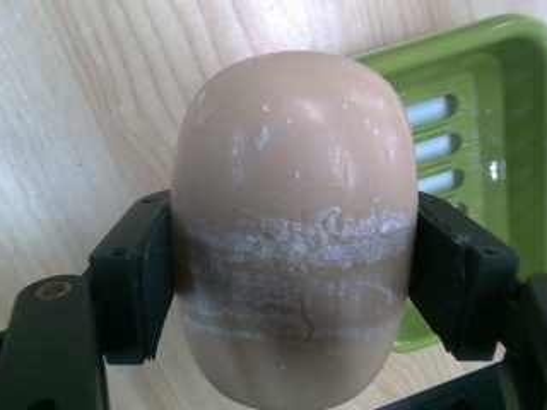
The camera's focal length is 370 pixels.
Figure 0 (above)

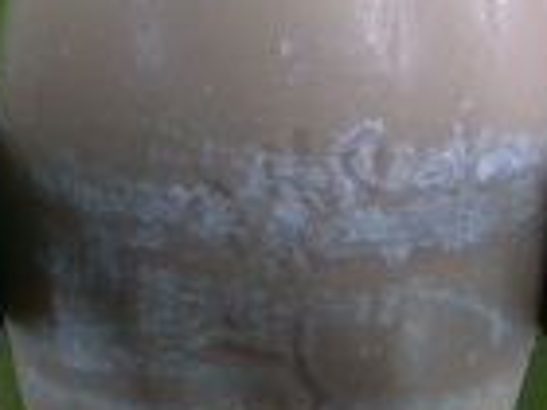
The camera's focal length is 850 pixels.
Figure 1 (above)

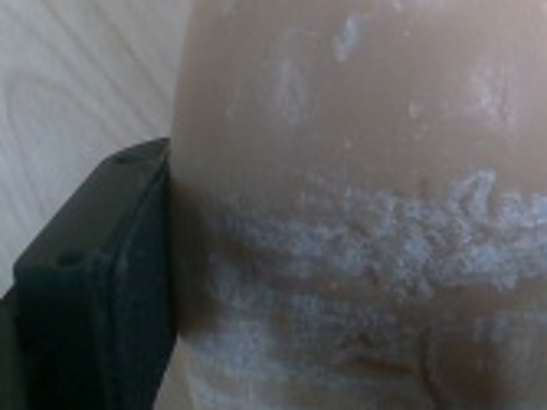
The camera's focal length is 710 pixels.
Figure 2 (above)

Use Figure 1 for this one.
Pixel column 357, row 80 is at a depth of 7 cm.
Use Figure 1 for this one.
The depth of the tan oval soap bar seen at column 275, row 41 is 7 cm.
